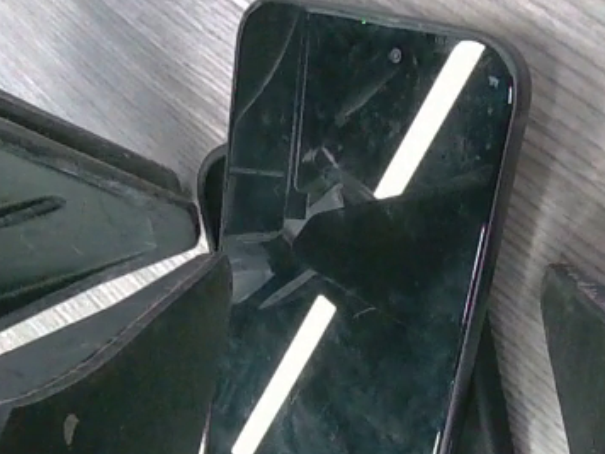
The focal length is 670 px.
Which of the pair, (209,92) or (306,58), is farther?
(209,92)

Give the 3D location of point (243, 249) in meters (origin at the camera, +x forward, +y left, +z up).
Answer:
(0.172, 0.014, -0.005)

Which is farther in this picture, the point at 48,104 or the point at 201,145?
the point at 48,104

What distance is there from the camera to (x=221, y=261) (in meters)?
0.151

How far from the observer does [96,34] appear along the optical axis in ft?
0.714

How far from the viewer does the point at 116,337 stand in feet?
0.331

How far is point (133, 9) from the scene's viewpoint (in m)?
0.206

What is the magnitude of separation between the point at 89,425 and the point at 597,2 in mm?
119

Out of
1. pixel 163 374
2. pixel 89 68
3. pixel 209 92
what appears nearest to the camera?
pixel 163 374

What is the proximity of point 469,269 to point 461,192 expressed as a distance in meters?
0.016

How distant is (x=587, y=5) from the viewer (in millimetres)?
130

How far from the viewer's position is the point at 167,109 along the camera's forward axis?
206mm

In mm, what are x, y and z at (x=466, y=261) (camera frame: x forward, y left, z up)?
(136, -34, -7)

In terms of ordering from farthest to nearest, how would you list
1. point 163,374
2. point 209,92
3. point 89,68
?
1. point 89,68
2. point 209,92
3. point 163,374

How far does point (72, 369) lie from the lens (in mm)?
89

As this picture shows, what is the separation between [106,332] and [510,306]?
0.093m

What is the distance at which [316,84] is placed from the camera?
149mm

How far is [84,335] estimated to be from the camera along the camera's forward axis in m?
0.103

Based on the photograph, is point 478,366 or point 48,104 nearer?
point 478,366

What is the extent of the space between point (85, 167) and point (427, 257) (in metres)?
0.084

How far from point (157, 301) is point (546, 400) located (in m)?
0.093

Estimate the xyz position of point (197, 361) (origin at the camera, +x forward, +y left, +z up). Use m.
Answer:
(0.132, 0.020, -0.026)

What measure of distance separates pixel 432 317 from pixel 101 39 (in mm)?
141
